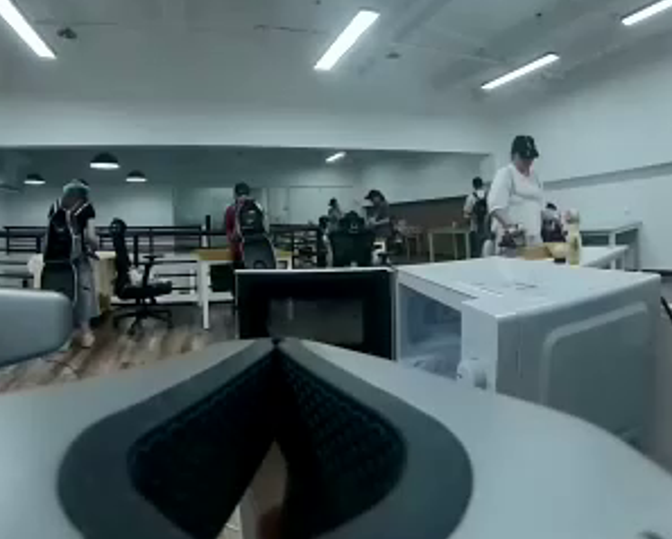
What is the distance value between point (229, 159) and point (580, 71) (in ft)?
19.49

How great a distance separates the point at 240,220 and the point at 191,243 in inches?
82.09

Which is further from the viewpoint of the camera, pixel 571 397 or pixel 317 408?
pixel 571 397

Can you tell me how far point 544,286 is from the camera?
1.641 ft

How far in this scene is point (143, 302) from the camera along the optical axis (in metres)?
3.62

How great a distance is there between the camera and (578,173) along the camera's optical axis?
487.5 cm

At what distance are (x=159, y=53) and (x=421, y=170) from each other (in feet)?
16.24

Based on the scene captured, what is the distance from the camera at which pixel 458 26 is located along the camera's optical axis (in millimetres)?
3780

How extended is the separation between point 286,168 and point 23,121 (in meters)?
4.19

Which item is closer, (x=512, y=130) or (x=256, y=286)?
(x=256, y=286)

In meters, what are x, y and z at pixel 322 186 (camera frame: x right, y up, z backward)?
(-0.215, 1.390, -5.704)

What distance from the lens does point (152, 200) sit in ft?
16.55

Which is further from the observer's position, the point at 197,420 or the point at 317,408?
the point at 317,408

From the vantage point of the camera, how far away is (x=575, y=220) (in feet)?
6.69

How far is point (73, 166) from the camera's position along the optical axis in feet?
14.74

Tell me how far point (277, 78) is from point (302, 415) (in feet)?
17.83

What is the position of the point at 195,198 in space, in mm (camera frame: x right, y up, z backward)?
(-2275, 1098, -5174)

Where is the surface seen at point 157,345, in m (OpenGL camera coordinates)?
(-1.616, -0.767, -2.980)

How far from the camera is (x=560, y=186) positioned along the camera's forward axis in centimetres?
526.4

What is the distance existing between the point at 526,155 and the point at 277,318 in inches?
105.25

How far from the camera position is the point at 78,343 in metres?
2.67

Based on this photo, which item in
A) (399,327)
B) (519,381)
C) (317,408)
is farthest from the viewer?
(399,327)

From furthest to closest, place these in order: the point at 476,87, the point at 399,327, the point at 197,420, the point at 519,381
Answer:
the point at 476,87, the point at 399,327, the point at 519,381, the point at 197,420
